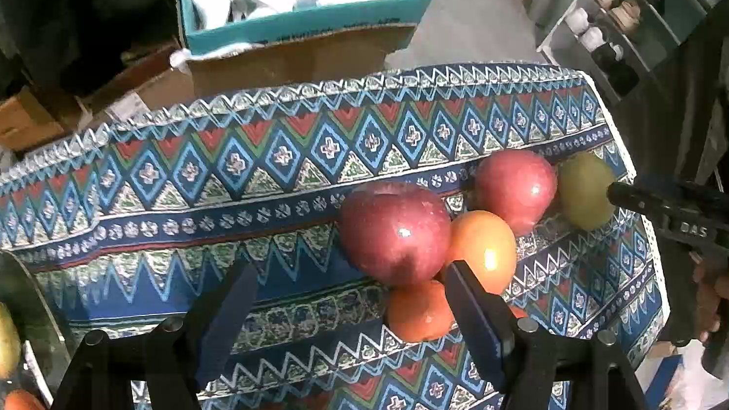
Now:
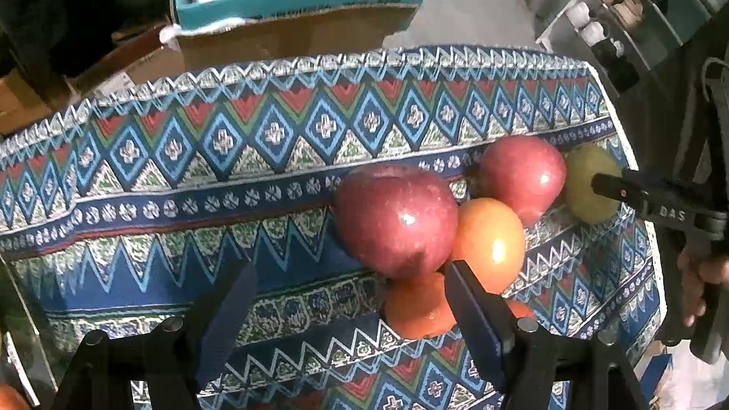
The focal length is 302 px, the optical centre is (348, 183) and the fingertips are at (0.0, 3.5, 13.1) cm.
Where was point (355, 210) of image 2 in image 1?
[357, 225]
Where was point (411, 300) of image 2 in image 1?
[409, 306]
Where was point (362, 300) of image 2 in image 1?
[367, 307]
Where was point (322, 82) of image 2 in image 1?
[325, 106]
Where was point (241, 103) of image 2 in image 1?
[251, 128]
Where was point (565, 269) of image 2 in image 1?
[562, 274]
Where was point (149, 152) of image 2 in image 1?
[168, 174]
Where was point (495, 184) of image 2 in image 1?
[488, 197]
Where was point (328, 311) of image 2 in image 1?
[335, 317]
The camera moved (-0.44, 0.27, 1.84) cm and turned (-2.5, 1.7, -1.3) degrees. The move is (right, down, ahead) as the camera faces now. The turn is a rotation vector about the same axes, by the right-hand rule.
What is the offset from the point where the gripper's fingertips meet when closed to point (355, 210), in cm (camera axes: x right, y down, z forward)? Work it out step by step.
Match in image 1: (357, 225)
Lens distortion: small
Without the rotation = (357, 225) rotated by (2.5, -1.7, 1.3) degrees = (347, 212)
Parallax in x = 347 - 355 = -8 px, too small to triangulate
Estimated depth ≈ 15.1 cm
Right of the camera = (x - centre x) · depth / focal length = (355 - 348) · 15.1 / 302 = 0.4 cm
Down from the camera = (y - centre y) · depth / focal length = (210 - 183) · 15.1 / 302 = 1.3 cm
From the fingertips = (right, down, depth) - fingertips = (0.4, 1.3, 15.1) - (0.0, 3.5, 13.1) = (0.4, -2.2, 2.0) cm
Between the fingers? no
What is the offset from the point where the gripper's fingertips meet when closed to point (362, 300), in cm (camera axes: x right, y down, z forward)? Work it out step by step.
Match in image 1: (367, 307)
Lens distortion: small
Without the rotation = (367, 307) rotated by (2.5, -1.7, 1.3) degrees = (355, 292)
Parallax in y = 292 - 300 = -8 px, too small to triangulate
Estimated depth ≈ 18.9 cm
Right of the camera ≈ 0.9 cm
Down from the camera ≈ 7.8 cm
From the fingertips = (right, down, depth) - fingertips = (0.9, 7.8, 18.9) - (0.0, 3.5, 13.1) = (0.9, 4.3, 5.8) cm
Between the fingers? no
